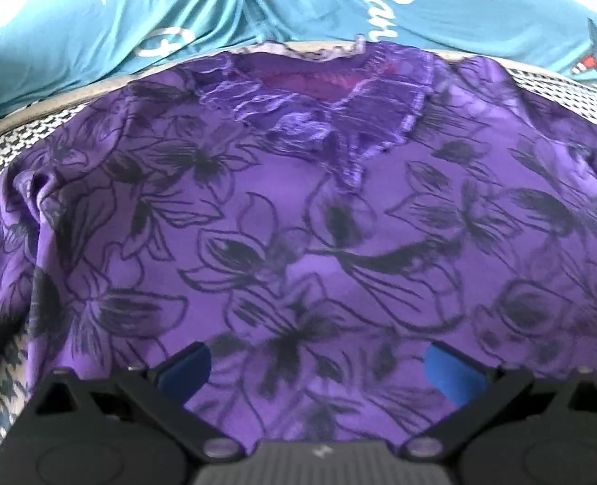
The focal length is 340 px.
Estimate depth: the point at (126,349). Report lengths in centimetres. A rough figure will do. Roughly 16 centimetres from the viewpoint.
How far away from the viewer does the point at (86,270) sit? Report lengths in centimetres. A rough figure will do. I'd say 18 centimetres.
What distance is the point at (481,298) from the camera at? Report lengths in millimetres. Roughly 178 millimetres.
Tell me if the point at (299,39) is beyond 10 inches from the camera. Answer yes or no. Yes
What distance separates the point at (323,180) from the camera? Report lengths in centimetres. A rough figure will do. It's about 24 centimetres away.
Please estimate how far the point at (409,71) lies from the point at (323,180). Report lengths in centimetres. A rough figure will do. 19 centimetres or so.
